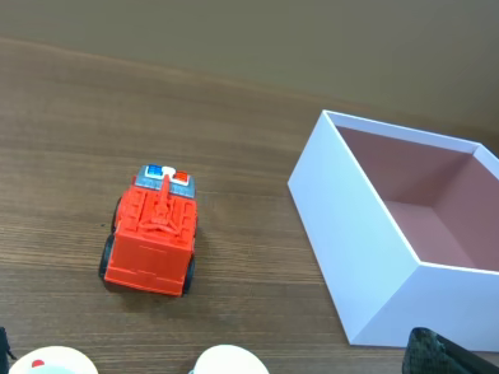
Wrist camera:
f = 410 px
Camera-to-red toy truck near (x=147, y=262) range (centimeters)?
25.1
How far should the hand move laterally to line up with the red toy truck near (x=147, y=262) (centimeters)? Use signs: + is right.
-3.7
